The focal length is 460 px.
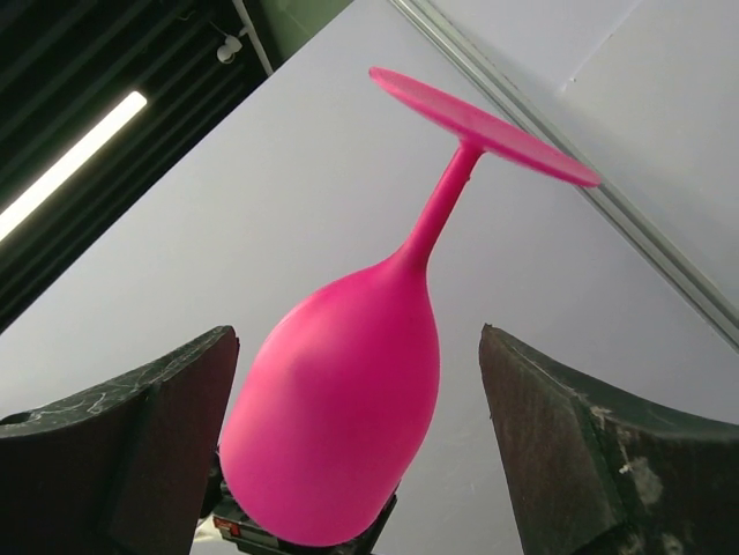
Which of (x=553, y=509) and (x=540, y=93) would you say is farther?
(x=540, y=93)

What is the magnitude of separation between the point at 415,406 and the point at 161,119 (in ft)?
8.967

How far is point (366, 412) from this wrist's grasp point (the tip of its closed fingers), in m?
0.026

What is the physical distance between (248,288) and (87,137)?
1.967 metres

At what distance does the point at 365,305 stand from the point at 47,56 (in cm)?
235.3

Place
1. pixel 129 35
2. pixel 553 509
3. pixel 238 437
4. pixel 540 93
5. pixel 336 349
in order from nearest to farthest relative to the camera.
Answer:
1. pixel 553 509
2. pixel 336 349
3. pixel 238 437
4. pixel 540 93
5. pixel 129 35

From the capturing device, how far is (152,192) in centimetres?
70.2

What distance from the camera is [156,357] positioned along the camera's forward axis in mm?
683

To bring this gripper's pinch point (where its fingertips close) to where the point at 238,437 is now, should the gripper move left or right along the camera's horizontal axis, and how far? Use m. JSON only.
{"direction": "left", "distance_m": 0.045}

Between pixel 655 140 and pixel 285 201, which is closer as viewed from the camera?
pixel 655 140

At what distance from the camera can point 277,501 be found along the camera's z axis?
167 mm

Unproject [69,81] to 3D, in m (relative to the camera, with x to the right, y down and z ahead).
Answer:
(-1.295, -0.887, 1.981)

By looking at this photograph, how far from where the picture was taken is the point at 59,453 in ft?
0.209

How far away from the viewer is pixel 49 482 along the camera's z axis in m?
0.062

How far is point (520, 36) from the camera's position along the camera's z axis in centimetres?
57.7

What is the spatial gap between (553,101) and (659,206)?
0.200 metres

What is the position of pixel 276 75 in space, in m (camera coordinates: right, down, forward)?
(-0.135, -0.323, 0.705)

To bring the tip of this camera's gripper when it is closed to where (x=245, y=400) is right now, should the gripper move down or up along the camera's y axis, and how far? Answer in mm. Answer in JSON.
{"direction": "down", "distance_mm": 27}

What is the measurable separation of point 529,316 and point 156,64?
7.235 ft

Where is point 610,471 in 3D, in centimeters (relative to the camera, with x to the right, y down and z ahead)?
(3.9, 3.0, 7.1)

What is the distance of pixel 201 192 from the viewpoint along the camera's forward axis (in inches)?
27.48

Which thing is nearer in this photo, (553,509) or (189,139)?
(553,509)

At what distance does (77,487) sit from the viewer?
0.223 ft

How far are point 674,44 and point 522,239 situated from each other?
0.310 m

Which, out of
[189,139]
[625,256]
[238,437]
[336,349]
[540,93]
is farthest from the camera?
[189,139]

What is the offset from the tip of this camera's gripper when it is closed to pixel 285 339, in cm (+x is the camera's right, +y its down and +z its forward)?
(-2.5, 0.2, 1.0)

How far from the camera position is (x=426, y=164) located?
679 millimetres
